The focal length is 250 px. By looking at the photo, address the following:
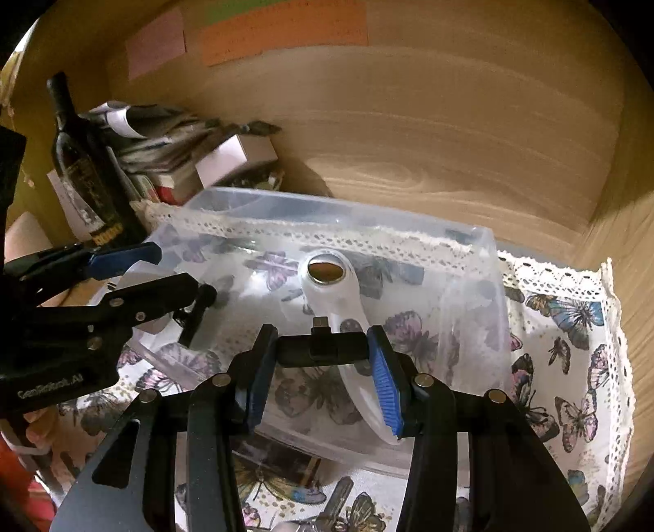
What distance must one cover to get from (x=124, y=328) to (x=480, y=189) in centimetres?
33.2

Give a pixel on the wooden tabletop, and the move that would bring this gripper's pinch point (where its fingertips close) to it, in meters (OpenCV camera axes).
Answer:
(450, 180), offset (0.147, -0.140, 0.119)

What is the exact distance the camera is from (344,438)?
0.440 ft

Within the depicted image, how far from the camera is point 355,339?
4.65 inches

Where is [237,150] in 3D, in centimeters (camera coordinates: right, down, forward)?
(-8.6, -12.5, 23.0)

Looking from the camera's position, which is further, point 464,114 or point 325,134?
point 325,134

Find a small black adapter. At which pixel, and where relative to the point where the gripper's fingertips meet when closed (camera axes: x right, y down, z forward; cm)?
[323,348], offset (0.0, 0.0, -1.4)

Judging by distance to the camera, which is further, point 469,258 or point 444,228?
point 469,258

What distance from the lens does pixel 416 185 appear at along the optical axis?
0.880 ft

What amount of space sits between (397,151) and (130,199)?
336 millimetres

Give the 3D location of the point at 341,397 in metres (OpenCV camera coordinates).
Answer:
(0.014, 0.085, 0.154)

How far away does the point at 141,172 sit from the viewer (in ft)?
0.750

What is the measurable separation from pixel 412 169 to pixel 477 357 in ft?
0.679

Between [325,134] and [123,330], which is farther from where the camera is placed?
[325,134]

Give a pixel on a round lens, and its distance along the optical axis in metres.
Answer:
(327,270), 0.183 metres

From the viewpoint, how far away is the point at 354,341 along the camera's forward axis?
0.386ft

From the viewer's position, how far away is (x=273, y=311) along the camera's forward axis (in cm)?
20.6

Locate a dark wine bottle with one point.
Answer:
(84, 172)

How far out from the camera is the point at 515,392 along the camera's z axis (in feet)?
0.440

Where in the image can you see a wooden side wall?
[630, 197]

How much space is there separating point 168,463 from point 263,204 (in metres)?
0.208

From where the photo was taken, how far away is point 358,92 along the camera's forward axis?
214mm
